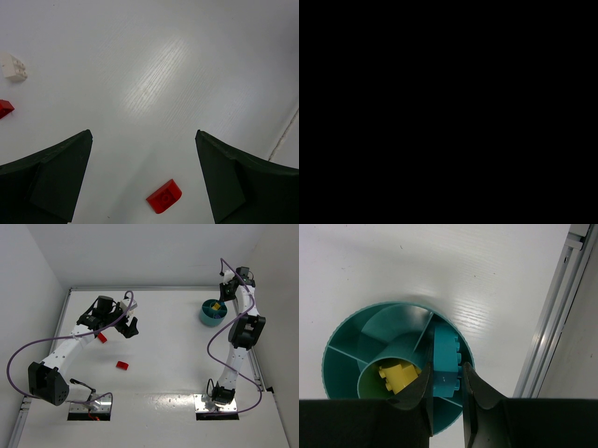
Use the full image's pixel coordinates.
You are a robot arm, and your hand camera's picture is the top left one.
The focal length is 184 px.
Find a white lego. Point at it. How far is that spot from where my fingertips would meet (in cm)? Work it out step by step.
Where the fingertips would meet: pixel (142, 135), depth ≈ 14.9 cm
White lego: pixel (13, 67), depth ≈ 30.4 cm
Forward = object depth − fingertip depth = 30.4 − 14.9 = 15.5 cm
Right of the fingertips ≈ -22.5 cm
Down from the fingertips ≈ -9.3 cm
Straight-line distance = √(forward² + right² + down²) = √(15.5² + (-22.5)² + (-9.3)²) = 28.9 cm
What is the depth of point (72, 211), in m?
0.114
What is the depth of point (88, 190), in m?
0.334
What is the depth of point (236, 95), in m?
0.381
